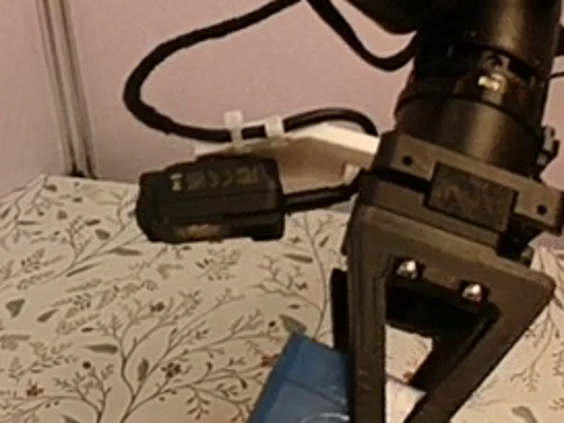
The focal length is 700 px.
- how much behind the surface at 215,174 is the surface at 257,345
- about 291 millimeters
